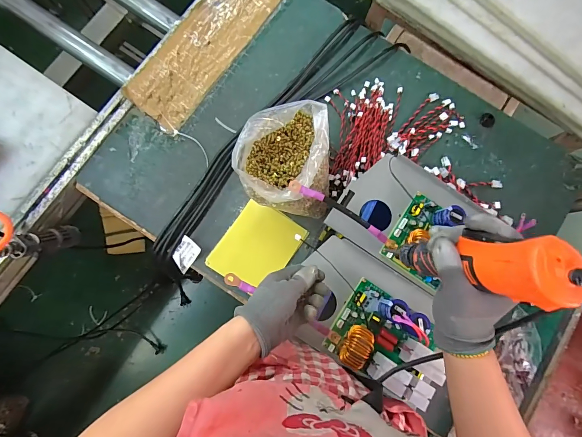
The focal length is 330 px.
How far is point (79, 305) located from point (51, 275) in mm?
151

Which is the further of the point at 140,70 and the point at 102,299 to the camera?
the point at 102,299

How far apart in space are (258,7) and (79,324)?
4.162 ft

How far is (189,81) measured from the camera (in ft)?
2.142

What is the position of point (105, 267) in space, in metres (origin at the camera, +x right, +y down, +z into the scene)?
(-0.700, 0.182, 1.265)

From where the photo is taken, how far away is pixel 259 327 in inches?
14.48

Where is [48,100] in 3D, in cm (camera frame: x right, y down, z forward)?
(-46.0, -22.4, 63.6)

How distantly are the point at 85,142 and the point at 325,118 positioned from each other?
450mm

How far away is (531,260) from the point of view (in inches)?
8.68

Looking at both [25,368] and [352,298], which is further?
[25,368]

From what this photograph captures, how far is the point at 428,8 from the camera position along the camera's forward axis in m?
0.624

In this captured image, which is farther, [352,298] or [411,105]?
[411,105]

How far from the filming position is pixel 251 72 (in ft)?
2.187

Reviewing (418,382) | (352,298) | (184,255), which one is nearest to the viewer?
(418,382)

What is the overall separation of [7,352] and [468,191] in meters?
1.617

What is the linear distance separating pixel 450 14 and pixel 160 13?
0.577 metres

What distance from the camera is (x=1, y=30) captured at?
142.8 cm

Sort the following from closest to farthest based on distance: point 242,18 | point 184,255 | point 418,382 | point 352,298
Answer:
point 418,382 < point 352,298 < point 184,255 < point 242,18

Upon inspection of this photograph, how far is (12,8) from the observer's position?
2.220ft

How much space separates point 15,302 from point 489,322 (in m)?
1.525

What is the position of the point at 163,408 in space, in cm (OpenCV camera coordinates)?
(-12.5, 18.5, 32.7)

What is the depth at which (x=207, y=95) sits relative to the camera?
2.154 feet

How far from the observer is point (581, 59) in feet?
1.863
